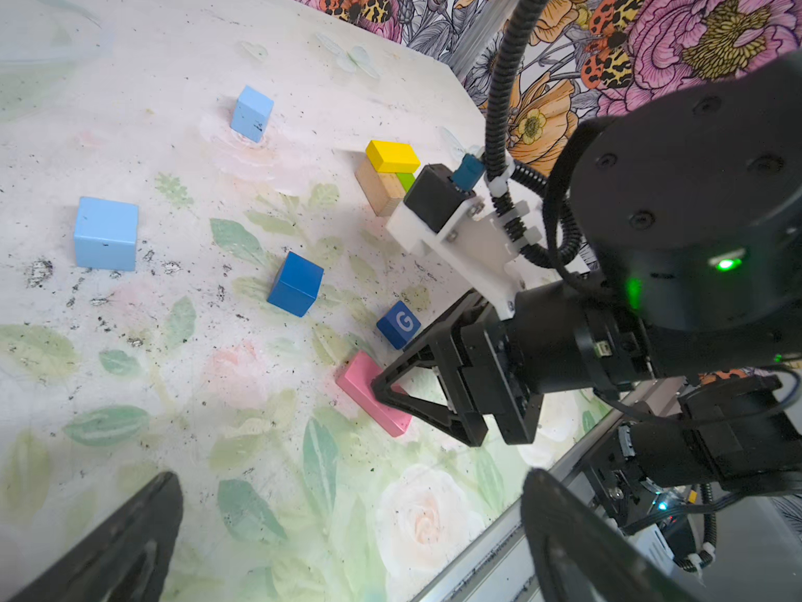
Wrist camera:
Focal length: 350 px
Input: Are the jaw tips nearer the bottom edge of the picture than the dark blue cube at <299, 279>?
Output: Yes.
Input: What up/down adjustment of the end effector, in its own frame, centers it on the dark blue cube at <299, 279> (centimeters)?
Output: Down by 2.1 centimeters.
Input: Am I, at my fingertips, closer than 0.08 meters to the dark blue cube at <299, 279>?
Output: No.
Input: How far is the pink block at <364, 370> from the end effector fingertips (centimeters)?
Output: Approximately 17.3 centimeters.
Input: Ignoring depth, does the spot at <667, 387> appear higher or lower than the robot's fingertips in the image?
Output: Higher.
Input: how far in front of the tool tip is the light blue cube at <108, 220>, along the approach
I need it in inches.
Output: Approximately 5.8 inches.
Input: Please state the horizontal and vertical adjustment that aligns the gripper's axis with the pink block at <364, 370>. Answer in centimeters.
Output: Right by 1.0 centimeters / down by 8.1 centimeters.
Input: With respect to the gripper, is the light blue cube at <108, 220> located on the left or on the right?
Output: Left.
